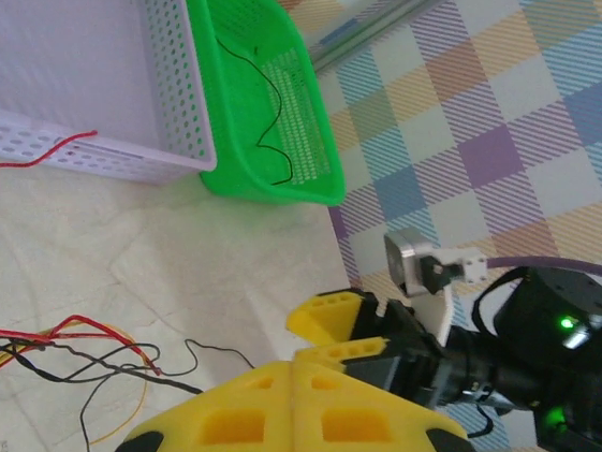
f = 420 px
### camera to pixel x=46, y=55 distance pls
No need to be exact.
42 centimetres

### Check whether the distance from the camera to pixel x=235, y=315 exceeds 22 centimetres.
Yes

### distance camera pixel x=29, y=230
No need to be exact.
36 centimetres

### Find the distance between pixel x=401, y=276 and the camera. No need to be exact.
30 centimetres

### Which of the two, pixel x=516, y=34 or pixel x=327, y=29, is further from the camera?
Pixel x=327, y=29

